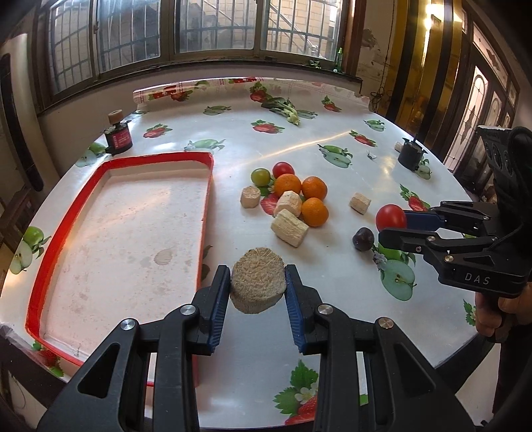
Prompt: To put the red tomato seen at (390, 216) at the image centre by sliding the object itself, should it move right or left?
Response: left

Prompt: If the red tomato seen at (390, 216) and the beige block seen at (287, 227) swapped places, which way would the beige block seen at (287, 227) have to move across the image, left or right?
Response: right

